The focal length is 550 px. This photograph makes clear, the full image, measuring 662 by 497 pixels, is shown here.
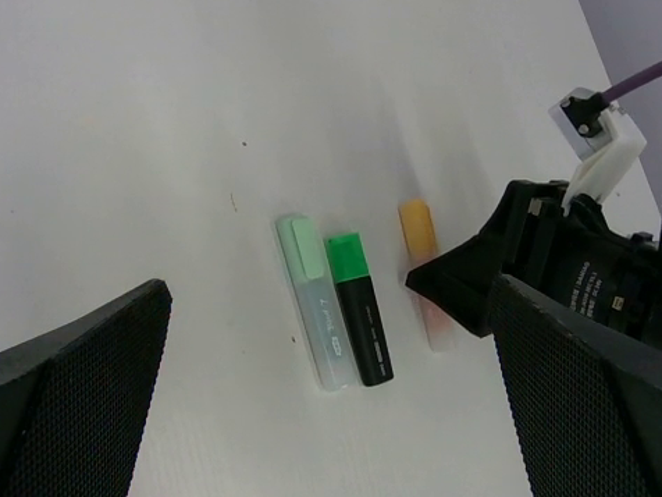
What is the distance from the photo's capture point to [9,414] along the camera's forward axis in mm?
78

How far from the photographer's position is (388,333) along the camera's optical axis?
402 millimetres

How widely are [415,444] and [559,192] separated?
200 mm

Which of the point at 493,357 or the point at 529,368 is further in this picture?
the point at 493,357

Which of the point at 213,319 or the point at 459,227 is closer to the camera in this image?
the point at 213,319

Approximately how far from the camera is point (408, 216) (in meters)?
0.437

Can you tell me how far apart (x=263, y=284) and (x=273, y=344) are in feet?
0.127

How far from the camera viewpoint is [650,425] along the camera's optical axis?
7.5cm

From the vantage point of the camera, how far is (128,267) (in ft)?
1.027

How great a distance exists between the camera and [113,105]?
13.06 inches

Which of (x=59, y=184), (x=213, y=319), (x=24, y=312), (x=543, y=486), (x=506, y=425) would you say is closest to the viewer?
(x=543, y=486)

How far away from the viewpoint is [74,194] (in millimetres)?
307

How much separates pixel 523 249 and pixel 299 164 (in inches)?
6.60

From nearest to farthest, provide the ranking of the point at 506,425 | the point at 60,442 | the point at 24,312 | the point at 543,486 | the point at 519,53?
the point at 60,442 < the point at 543,486 < the point at 24,312 < the point at 506,425 < the point at 519,53

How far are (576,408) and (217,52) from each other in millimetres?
354

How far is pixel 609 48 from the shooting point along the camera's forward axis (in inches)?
30.25

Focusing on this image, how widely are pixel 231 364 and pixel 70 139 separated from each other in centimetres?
16.2

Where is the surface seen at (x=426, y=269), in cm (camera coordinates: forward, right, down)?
(39.1, 6.8, 1.4)

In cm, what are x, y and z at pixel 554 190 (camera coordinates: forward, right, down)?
(32.1, 13.2, -3.5)

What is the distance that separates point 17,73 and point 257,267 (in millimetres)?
182

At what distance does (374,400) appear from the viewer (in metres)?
0.381

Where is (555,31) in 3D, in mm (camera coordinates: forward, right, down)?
(665, 281, -272)

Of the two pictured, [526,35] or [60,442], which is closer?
[60,442]
